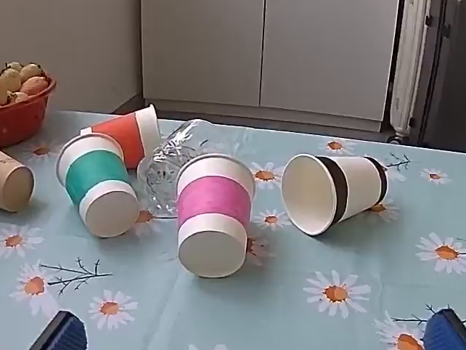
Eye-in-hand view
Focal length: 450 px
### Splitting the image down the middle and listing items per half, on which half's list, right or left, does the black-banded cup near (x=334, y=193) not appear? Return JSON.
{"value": "left"}

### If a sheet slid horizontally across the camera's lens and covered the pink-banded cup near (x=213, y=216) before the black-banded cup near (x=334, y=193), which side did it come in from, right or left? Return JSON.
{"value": "left"}

